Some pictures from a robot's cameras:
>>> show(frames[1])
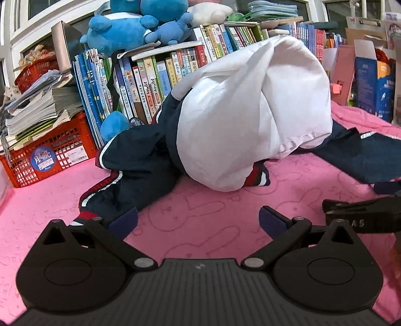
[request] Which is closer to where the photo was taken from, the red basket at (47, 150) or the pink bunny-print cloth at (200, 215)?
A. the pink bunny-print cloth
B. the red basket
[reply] A
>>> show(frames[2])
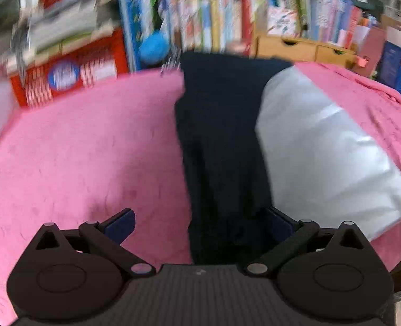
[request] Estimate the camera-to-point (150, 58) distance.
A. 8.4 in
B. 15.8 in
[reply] B
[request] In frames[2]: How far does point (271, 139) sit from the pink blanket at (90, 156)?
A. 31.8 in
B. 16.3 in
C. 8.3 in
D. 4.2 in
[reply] C
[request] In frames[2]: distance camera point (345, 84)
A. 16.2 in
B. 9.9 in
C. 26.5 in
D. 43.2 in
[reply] A
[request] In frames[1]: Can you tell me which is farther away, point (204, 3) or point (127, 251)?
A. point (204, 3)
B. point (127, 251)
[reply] A
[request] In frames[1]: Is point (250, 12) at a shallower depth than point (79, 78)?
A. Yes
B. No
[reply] B
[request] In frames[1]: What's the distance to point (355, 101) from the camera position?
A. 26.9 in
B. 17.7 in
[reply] B
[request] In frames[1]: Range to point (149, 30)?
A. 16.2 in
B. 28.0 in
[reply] A
